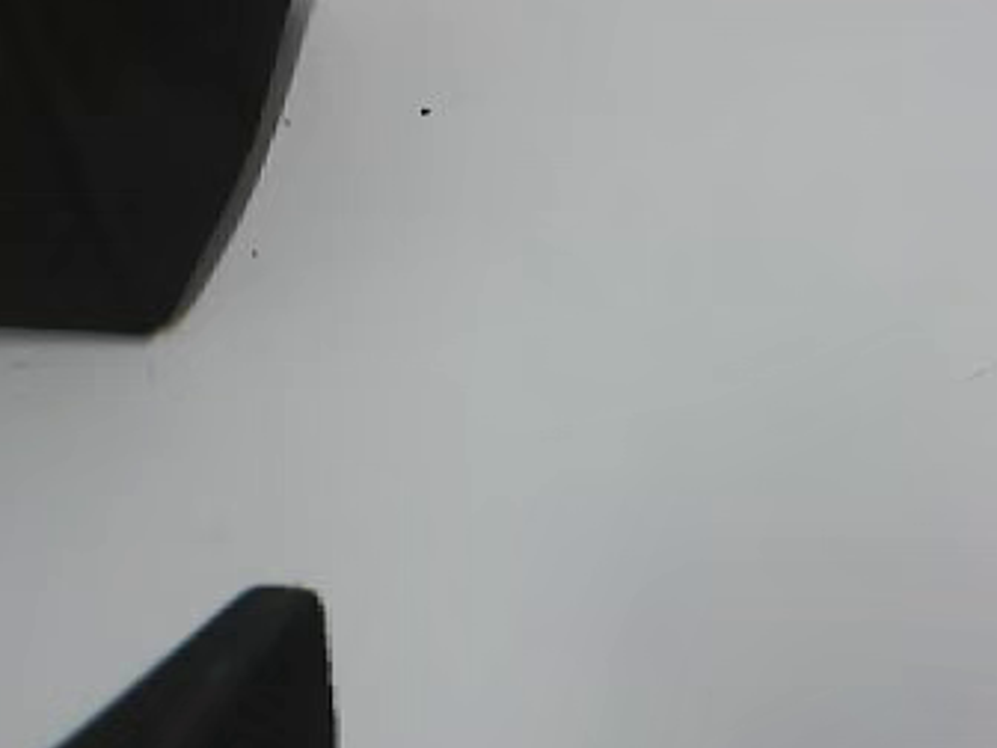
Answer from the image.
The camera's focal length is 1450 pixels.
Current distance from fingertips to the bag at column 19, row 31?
291 mm.
